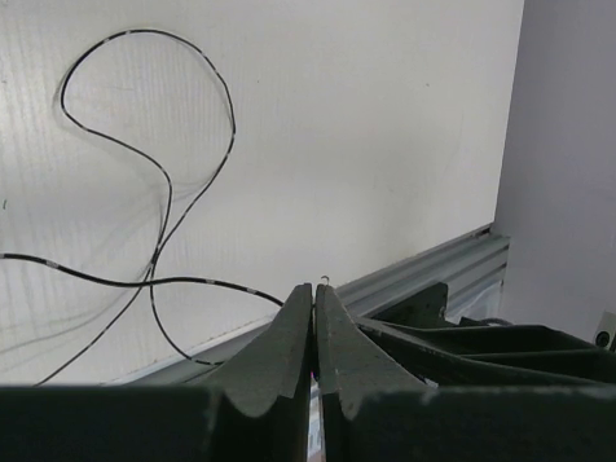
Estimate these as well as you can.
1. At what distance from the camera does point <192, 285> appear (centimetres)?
Approximately 34.3 cm
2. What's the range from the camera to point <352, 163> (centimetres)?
Approximately 44.4 cm
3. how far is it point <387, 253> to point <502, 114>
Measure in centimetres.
Approximately 28.5 cm
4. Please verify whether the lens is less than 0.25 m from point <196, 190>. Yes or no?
No
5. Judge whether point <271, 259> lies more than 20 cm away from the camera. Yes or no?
Yes
